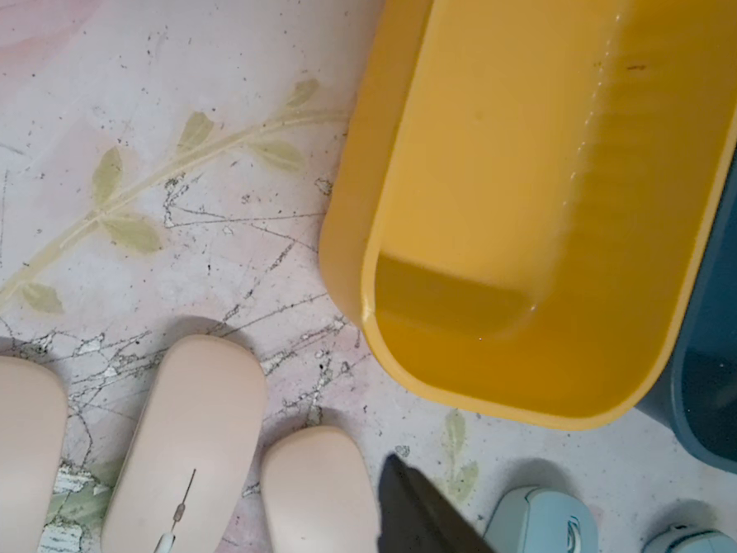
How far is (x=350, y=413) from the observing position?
31.6 centimetres

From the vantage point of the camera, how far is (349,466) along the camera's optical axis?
0.30 m

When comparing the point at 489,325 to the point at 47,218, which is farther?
the point at 489,325

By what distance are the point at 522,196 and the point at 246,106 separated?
16.1cm

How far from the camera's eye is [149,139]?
230 millimetres

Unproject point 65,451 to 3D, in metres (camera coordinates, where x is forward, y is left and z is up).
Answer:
(0.241, 0.139, -0.078)

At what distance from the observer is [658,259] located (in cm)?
31.4

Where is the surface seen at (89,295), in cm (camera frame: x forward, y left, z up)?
(23.2, 12.5, -1.0)

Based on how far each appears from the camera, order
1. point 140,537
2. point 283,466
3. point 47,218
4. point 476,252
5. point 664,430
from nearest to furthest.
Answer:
1. point 47,218
2. point 140,537
3. point 283,466
4. point 476,252
5. point 664,430

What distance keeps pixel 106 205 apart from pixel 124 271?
30 mm

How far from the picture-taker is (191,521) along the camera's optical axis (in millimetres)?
255

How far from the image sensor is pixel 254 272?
27.1 cm

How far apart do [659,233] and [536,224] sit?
5.3 centimetres

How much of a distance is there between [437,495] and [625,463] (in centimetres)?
35.8

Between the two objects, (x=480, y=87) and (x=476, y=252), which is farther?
(x=476, y=252)

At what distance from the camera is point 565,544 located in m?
0.37

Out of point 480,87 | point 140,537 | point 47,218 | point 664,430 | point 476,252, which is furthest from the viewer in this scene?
point 664,430

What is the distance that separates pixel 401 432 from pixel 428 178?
0.13m

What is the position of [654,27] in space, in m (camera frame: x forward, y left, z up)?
(0.329, -0.139, 0.122)

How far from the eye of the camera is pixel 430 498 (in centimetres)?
9.7

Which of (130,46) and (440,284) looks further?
(440,284)

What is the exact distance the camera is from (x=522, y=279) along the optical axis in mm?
347

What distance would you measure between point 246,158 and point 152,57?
0.06 metres
